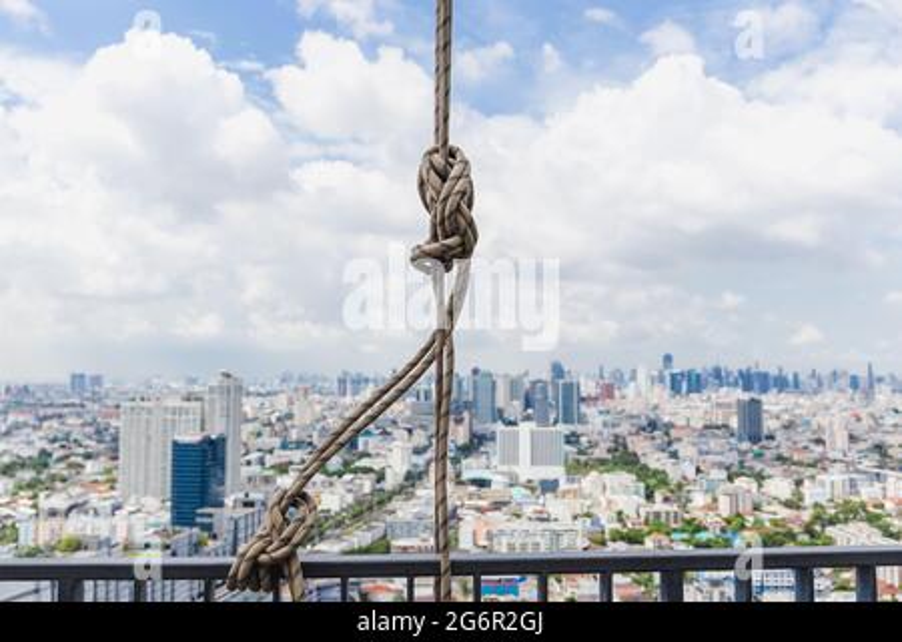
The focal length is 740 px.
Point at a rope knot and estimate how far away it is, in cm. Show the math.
Position in the image: (447, 209)
Edges: (447, 271), (449, 147)
Apparent span = sqrt((449 - 447)^2 + (271 - 147)^2) = 124 px
True span ≈ 10.5 cm
Distance = focal length * true span / apparent span = 740 * 10.5 / 124 = 62.7 cm
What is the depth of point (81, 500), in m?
0.914
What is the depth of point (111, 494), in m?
0.924
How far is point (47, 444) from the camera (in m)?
0.934
